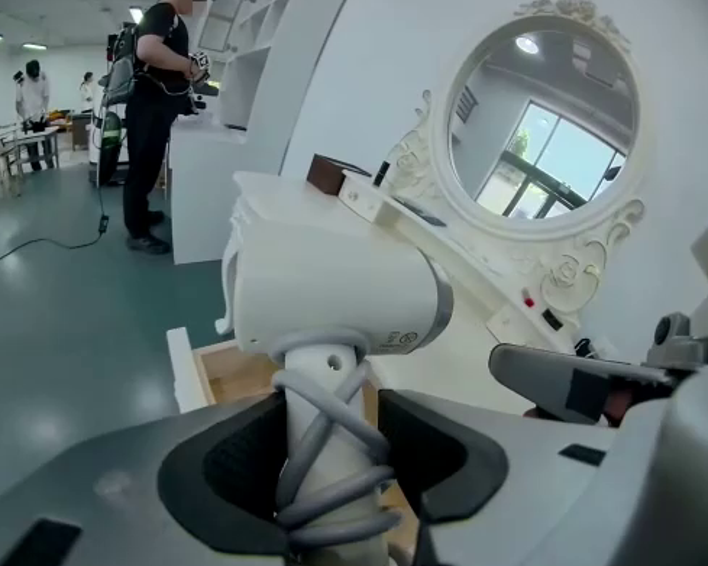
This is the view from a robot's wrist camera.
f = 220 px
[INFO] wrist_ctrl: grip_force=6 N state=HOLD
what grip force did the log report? The log reported a grip force of 6 N.
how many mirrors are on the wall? There is one mirror on the wall.
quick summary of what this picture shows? A gripper holds a white appliance with its cord wrapped around the handle, near a white vanity with an ornate mirror, with people standing further back in the room.
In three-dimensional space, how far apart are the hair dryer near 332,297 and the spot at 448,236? The 3D distance between the hair dryer near 332,297 and the spot at 448,236 comes to 45.4 centimeters.
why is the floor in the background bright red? It isn't red, the floor is a blue-green colour.
